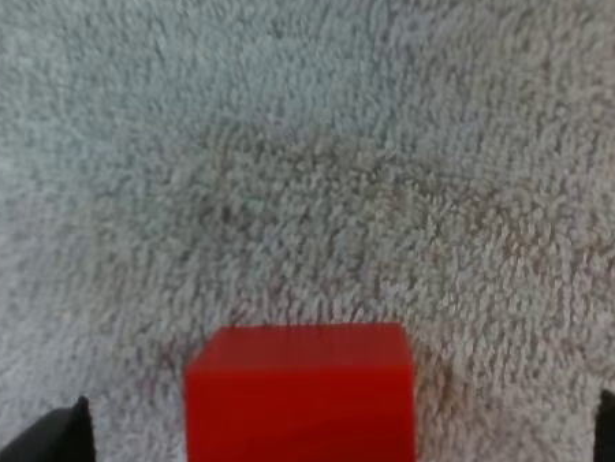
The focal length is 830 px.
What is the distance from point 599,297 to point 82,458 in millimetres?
118

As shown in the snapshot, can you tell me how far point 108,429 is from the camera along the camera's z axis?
0.598 feet

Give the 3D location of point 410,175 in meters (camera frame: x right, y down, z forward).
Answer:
(0.022, -0.012, 0.176)

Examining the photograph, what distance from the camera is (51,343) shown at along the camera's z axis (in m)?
0.18

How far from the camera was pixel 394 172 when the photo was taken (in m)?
0.18

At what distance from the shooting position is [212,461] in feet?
0.41

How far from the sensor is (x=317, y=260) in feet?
0.58

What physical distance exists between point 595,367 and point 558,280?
20mm

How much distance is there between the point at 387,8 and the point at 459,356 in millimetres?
75

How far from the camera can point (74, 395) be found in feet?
0.60

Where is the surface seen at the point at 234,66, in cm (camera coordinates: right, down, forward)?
(-1.6, -3.5, 17.7)

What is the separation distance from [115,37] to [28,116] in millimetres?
25

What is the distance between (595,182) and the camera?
0.574 feet

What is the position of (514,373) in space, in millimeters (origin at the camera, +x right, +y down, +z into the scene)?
(44, 30, 178)

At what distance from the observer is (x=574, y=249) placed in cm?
17.6

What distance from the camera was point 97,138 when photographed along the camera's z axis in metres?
0.18

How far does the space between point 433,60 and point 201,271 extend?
67 millimetres

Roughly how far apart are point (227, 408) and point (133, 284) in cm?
6.3
